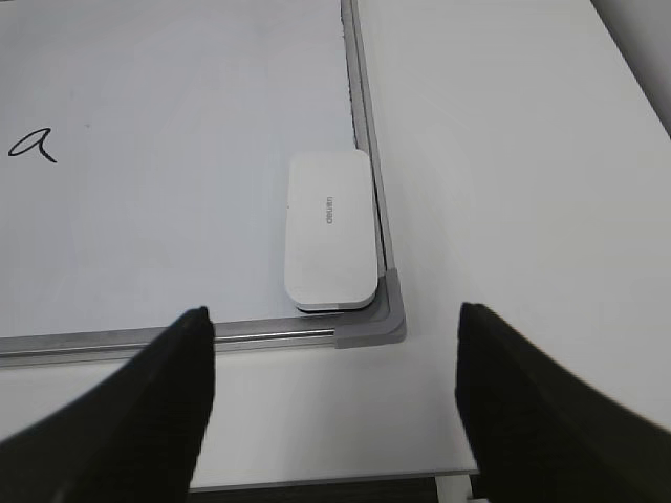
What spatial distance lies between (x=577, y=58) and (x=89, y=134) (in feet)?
1.47

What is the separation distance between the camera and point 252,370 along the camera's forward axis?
0.33 meters

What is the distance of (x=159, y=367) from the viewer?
9.0cm

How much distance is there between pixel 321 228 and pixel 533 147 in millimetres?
200

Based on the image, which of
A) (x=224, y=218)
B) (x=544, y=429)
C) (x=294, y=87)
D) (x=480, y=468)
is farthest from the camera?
(x=294, y=87)

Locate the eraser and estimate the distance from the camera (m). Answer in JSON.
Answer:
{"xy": [330, 232], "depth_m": 0.347}

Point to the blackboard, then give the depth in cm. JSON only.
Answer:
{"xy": [210, 178], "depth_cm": 41.6}

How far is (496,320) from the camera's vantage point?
0.354ft

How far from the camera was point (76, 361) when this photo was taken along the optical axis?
0.34 metres

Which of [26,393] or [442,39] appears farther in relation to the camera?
[442,39]

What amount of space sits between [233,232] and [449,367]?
0.18 metres

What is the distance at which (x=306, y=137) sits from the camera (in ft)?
1.44

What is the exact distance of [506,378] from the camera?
0.09m

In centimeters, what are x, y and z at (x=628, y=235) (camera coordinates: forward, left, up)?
(37.3, -20.9, -0.2)

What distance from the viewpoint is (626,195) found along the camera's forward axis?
0.39 meters

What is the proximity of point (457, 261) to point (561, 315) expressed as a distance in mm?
75

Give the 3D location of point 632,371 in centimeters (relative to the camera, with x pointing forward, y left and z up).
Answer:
(31.8, -18.0, -8.5)

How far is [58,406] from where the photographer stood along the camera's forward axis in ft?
1.05

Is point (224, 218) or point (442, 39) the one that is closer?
point (224, 218)
